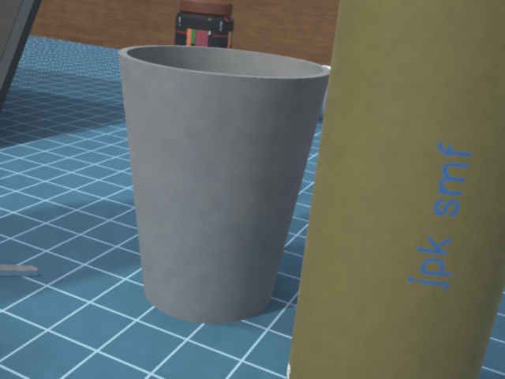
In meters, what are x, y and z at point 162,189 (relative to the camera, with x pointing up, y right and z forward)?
(0.000, -0.032, 0.199)

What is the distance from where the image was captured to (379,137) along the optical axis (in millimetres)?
119

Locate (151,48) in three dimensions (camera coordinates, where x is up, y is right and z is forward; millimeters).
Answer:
(59, -42, 230)

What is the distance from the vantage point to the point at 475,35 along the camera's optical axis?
0.106 meters

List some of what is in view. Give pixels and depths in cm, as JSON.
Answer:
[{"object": "cup", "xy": [216, 171], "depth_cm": 19.0}]

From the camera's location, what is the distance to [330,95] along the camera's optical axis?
0.133 m

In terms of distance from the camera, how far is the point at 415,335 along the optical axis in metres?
0.129

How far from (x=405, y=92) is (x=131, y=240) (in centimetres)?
19.9

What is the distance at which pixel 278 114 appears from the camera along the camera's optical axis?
186 mm

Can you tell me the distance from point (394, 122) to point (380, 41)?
1.7 centimetres

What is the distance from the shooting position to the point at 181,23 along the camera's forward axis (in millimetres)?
629

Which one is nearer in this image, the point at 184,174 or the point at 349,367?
the point at 349,367

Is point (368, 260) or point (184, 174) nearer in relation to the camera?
point (368, 260)

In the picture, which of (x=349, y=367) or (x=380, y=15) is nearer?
(x=380, y=15)

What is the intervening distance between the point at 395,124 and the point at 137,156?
0.371 feet

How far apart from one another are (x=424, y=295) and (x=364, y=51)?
0.056 meters

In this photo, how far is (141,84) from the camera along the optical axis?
0.187m

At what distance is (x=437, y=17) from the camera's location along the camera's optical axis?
0.107m
